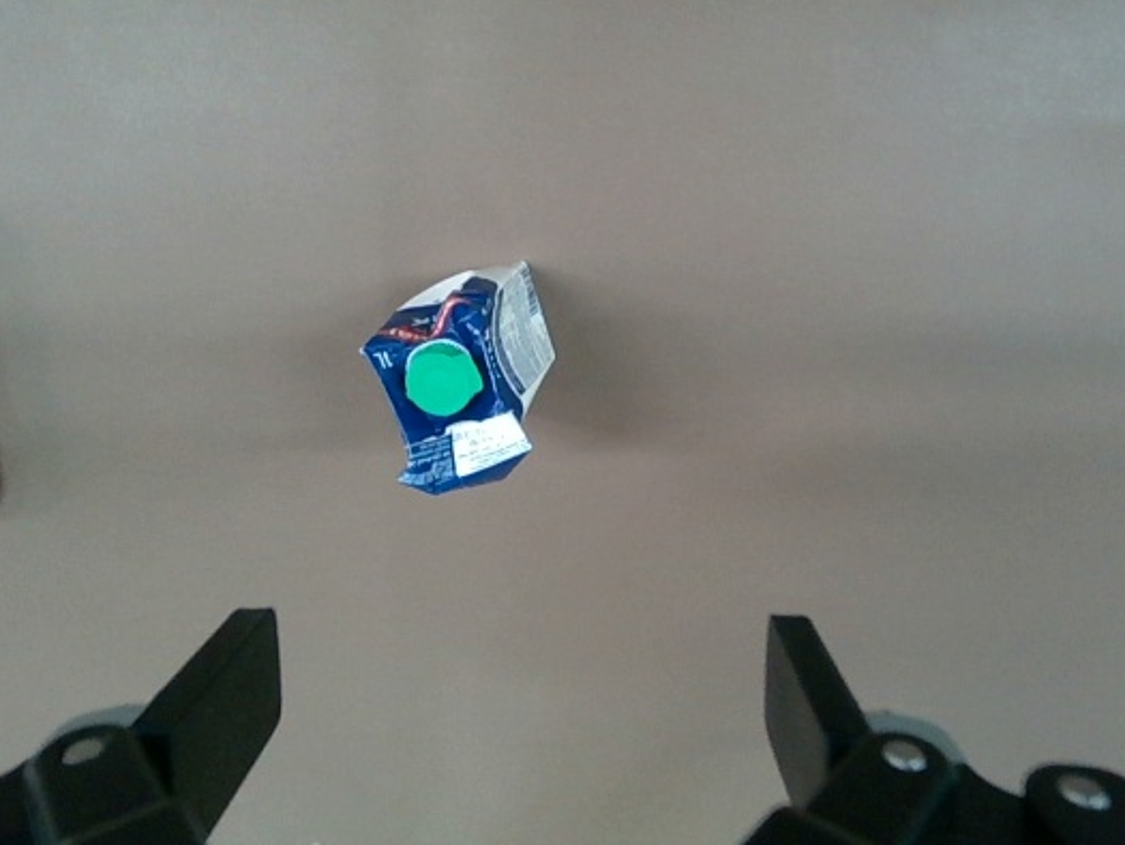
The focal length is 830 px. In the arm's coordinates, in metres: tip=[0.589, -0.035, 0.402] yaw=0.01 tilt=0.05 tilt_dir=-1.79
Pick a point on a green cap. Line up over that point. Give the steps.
Green cap: at (444, 382)
Spot straight below the gripper: (571, 323)
Error right in the image ≈ -0.053 m
Error up in the image ≈ 0.004 m
Image right, in the arm's axes = (cos(yaw), sin(yaw)) = (cos(0.01), sin(0.01)) = (1.000, 0.010)
Image up, in the arm's axes = (-sin(yaw), cos(yaw)) = (-0.010, 1.000)
Move = error right · image right + error up · image up = -0.053 · (1.000, 0.010) + 0.004 · (-0.010, 1.000) = (-0.053, 0.003) m
New position = tip + move = (0.589, -0.035) + (-0.053, 0.003) = (0.536, -0.032) m
Length of the move = √((-0.053)² + 0.003²) = 0.053 m
Lined up before the move (within 0.02 m)? 0.053 ≥ 0.02, so no
